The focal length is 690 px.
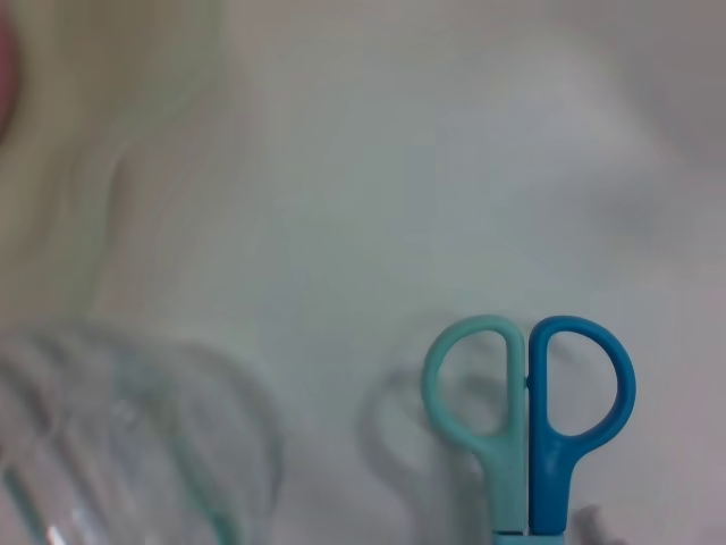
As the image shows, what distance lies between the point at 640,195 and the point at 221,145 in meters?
0.132

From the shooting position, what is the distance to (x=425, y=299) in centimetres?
21.2

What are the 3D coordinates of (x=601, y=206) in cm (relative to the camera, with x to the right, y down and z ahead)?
(7.7, -2.2, 21.9)

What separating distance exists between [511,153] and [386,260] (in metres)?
0.052

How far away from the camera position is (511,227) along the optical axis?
21.6 cm

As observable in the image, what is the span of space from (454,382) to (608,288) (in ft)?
0.185

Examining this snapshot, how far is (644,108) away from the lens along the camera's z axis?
0.223 m

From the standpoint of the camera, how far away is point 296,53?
22.0 cm

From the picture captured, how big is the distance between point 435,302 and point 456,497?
5.8cm

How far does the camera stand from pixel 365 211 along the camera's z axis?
21.4cm

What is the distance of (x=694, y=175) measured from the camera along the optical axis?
8.74 inches

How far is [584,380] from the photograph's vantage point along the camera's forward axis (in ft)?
0.696

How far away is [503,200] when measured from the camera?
0.712 feet

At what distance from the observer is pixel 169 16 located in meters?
0.221

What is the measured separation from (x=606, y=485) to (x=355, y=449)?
7.6cm

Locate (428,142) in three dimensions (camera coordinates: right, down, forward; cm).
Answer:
(2.3, -4.2, 21.8)

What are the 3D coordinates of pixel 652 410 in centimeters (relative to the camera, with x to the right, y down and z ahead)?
(9.0, 4.1, 21.2)

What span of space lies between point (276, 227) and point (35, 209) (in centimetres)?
7.3
